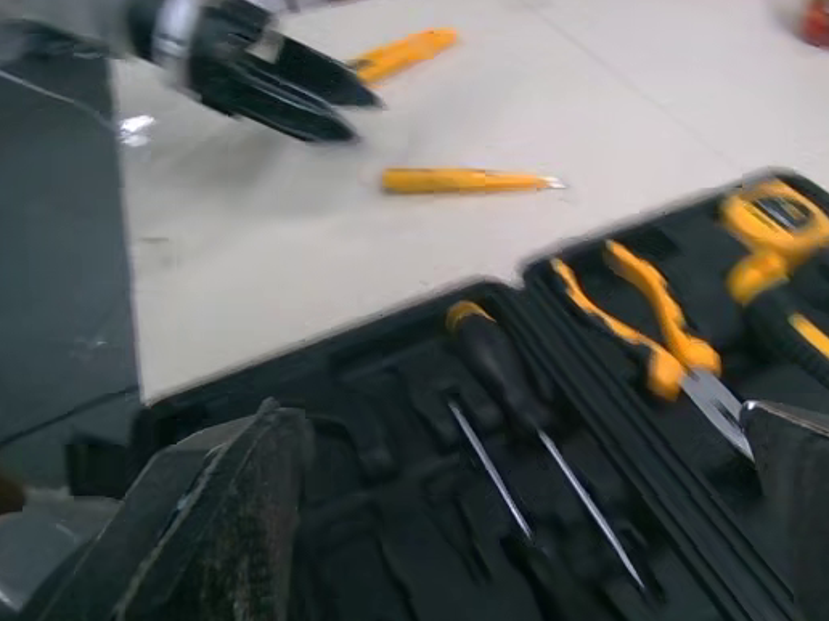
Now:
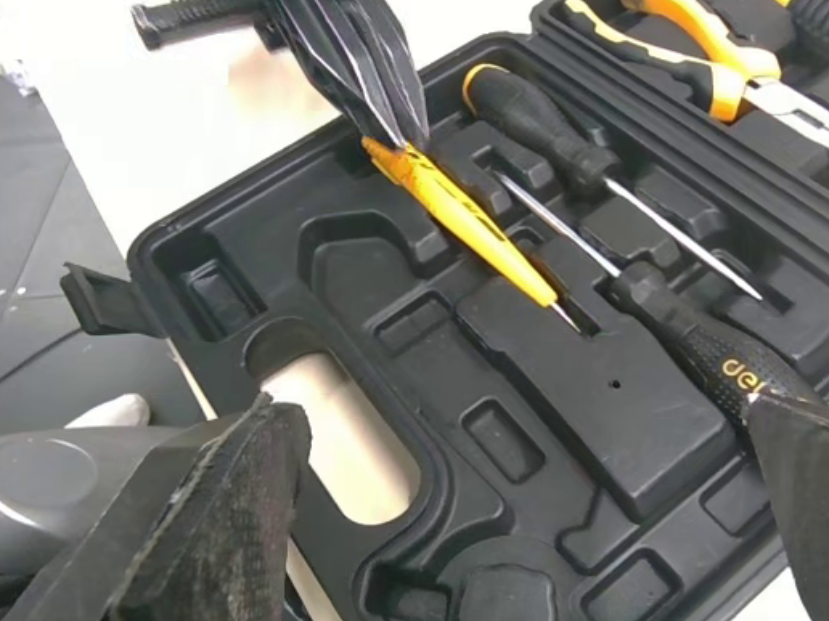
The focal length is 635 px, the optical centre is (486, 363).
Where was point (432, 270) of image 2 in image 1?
[374, 483]
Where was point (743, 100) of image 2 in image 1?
[677, 386]
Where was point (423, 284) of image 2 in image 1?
[363, 494]
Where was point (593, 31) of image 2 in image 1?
[567, 295]
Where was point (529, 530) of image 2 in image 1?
out of view
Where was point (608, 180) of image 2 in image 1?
[543, 436]
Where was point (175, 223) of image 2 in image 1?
[182, 400]
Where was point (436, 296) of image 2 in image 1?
[371, 507]
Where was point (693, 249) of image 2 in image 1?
[597, 519]
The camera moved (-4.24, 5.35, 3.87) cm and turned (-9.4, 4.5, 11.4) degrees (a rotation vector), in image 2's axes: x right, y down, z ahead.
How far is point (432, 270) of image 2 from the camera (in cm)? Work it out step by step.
In image 1: (374, 483)
Lens distortion: small
Without the rotation = (374, 483) rotated by (9.4, -4.5, -11.4) degrees = (340, 404)
Parallax in y = 404 - 270 = 134 px
Pixels from centre = 404 - 363 = 41 px
Depth = (focal length * move down - pixels from centre * move ahead) / parallax = (635 * 5.35 - 41 * 3.87) / 134 = (3397.25 - 158.67) / 134 = 3238.58 / 134 = 24.2 cm
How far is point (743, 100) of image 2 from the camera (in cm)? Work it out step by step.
In image 1: (677, 386)
Lens distortion: small
Without the rotation = (677, 386) rotated by (9.4, -4.5, -11.4) degrees = (616, 249)
Parallax in y = 249 - 100 = 149 px
Pixels from centre = 249 - 363 = -114 px
Depth = (focal length * move down - pixels from centre * move ahead) / parallax = (635 * 5.35 - (-114) * 3.87) / 149 = (3397.25 - (-441.18)) / 149 = 3838.43 / 149 = 25.8 cm
